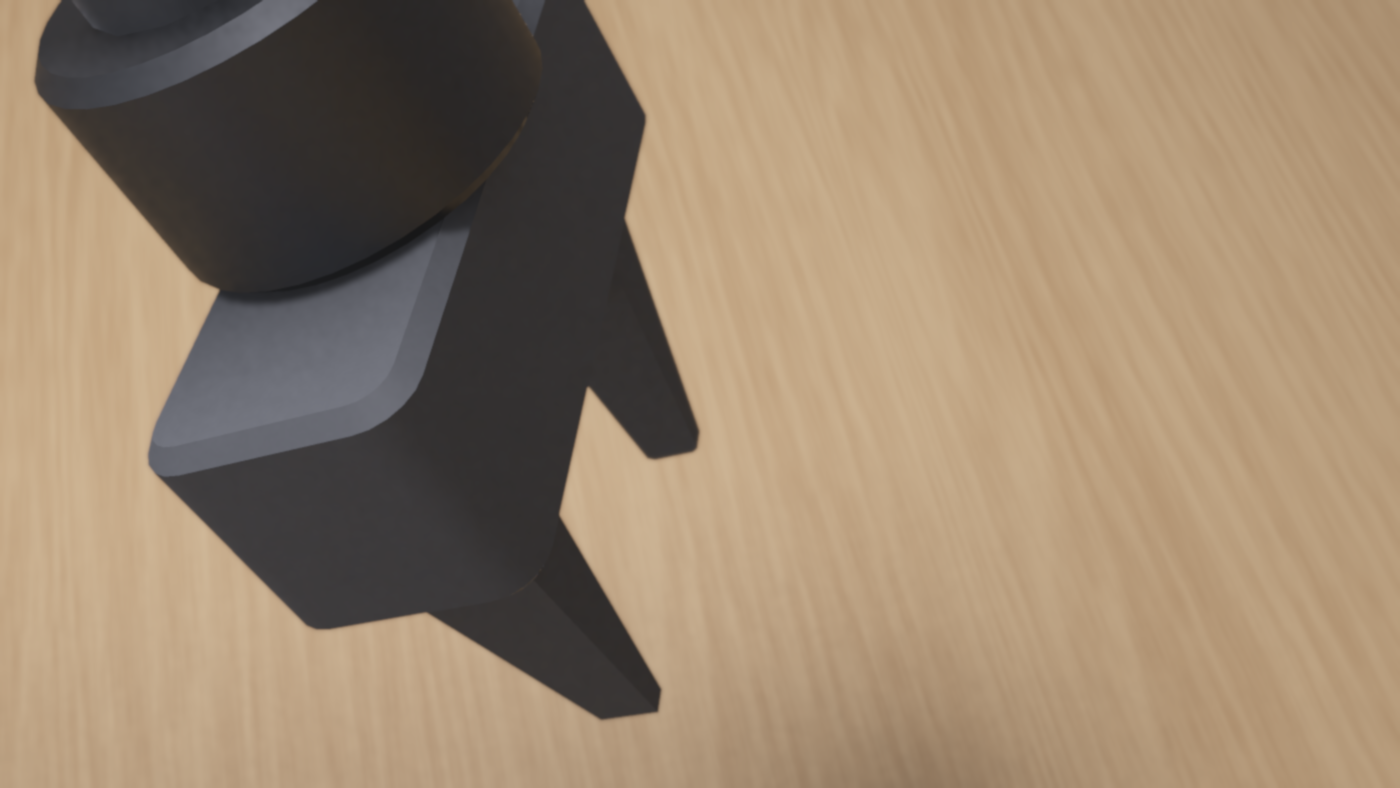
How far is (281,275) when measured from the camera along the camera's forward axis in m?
0.222

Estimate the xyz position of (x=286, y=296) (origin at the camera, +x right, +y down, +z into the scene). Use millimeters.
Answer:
(-62, -15, 228)

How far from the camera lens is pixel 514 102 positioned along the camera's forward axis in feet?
0.743

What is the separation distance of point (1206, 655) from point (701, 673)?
0.184 m

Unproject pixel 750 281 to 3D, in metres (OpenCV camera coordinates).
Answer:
(0.021, -0.048, 0.649)

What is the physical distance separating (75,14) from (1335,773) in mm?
477

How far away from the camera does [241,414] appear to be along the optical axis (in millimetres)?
211

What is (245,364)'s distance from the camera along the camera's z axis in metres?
0.219

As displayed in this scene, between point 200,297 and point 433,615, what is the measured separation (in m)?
0.437

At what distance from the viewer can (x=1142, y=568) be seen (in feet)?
1.885

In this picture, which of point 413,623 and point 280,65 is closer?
point 280,65

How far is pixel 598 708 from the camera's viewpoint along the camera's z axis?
0.953 feet

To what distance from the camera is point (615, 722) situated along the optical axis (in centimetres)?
54.8

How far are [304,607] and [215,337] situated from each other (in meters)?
0.043

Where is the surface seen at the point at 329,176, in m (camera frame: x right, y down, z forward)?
(-0.051, -0.030, 0.211)

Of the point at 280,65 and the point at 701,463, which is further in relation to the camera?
the point at 701,463

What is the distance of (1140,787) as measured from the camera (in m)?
0.531

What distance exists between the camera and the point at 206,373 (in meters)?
0.222

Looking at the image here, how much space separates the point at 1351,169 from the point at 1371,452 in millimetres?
145

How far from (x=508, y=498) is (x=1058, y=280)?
46.6cm

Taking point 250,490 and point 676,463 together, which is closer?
point 250,490
